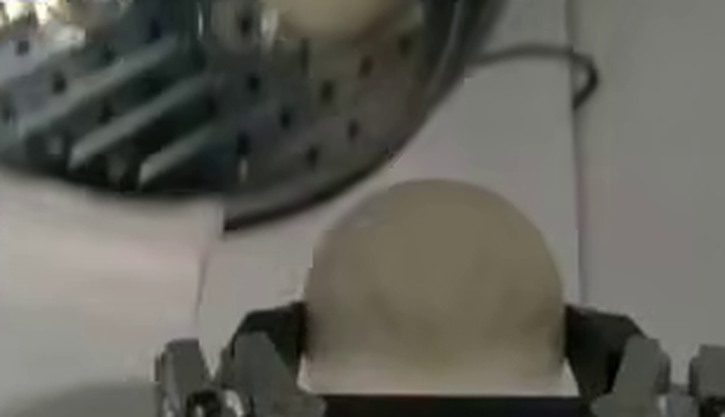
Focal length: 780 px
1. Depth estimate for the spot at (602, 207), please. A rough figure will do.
22 inches.
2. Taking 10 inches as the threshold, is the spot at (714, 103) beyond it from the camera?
Yes.
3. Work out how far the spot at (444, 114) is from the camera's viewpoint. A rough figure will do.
22 inches.
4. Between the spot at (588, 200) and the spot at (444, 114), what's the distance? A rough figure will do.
5 inches.
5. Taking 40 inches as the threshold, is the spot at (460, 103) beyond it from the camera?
No.
